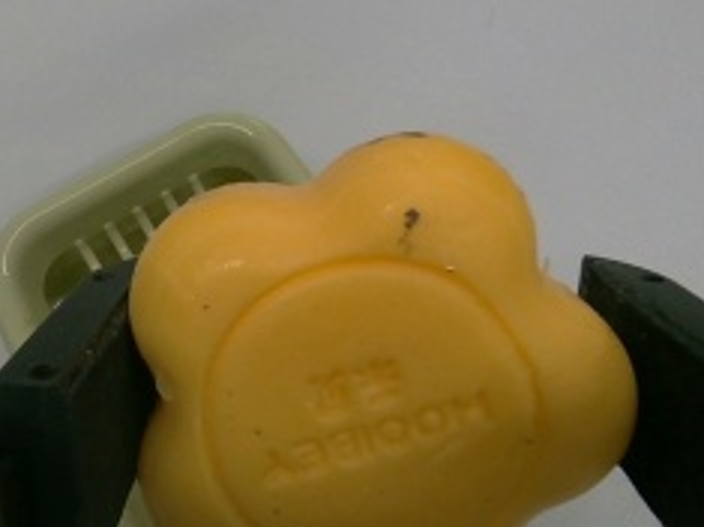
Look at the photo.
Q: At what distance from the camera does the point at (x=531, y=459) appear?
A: 7.3 centimeters from the camera.
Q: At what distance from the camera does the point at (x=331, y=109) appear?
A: 20.9 centimeters from the camera.
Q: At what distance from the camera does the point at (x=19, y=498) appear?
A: 6.4 centimeters from the camera.
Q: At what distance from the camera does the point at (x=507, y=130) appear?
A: 21.0 centimeters from the camera.
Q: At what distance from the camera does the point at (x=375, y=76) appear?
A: 21.4 centimeters from the camera.
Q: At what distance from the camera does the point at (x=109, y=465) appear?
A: 7.1 centimeters from the camera.
